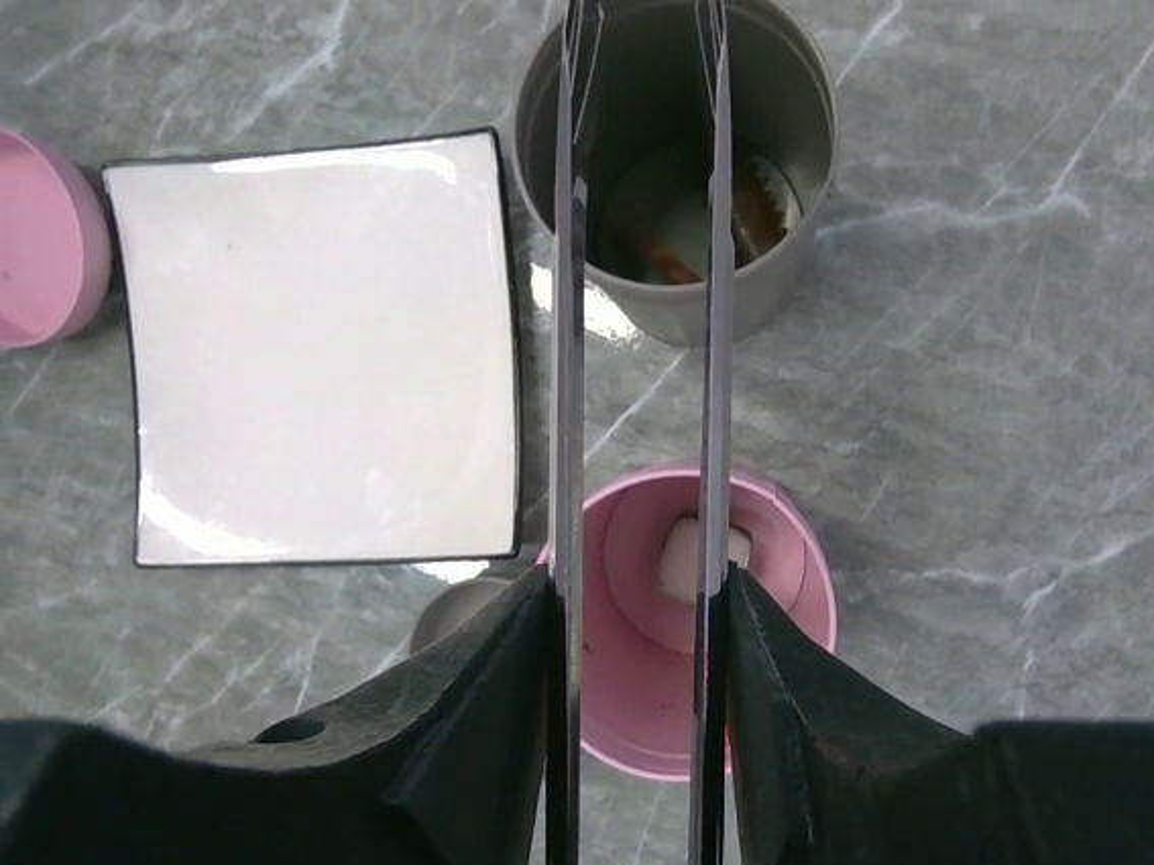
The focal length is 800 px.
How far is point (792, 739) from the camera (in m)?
0.074
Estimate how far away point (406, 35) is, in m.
0.418
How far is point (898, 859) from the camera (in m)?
0.047
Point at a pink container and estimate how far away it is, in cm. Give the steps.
Location: (55, 253)
Endpoints: (55, 153), (55, 338)
Span in pixels = 338 − 153 = 185 px
Actual span ≈ 9.3 cm
Depth = focal length × actual span ÷ span in pixels = 800 × 9.3 ÷ 185 = 40.2 cm
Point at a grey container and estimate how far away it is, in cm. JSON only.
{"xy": [648, 92], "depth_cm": 33.1}
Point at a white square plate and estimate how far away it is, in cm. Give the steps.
Location: (322, 324)
Endpoints: (302, 154), (336, 560)
Span in pixels = √((336 − 302)² + (560 − 154)²) = 407 px
Actual span ≈ 21.3 cm
Depth = focal length × actual span ÷ span in pixels = 800 × 21.3 ÷ 407 = 41.9 cm
